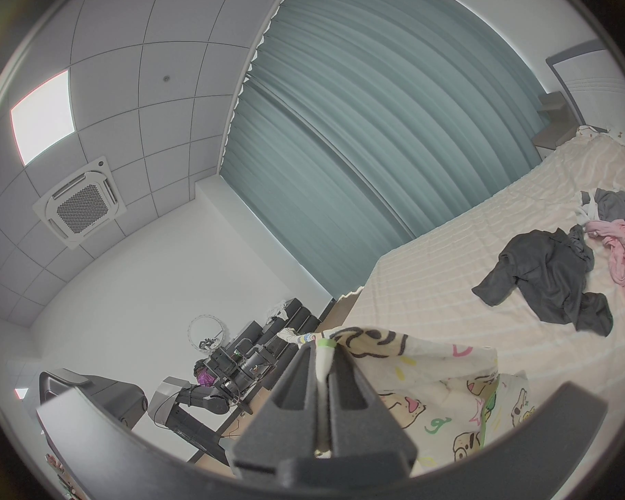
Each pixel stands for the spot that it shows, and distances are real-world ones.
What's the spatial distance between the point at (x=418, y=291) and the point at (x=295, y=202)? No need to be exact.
1.7 m
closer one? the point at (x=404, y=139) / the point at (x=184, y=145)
The point at (x=404, y=139)
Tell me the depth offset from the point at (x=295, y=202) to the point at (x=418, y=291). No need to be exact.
-1.3 m
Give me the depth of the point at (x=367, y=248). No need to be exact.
1.9 m
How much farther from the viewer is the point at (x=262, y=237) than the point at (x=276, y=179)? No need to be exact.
0.6 m
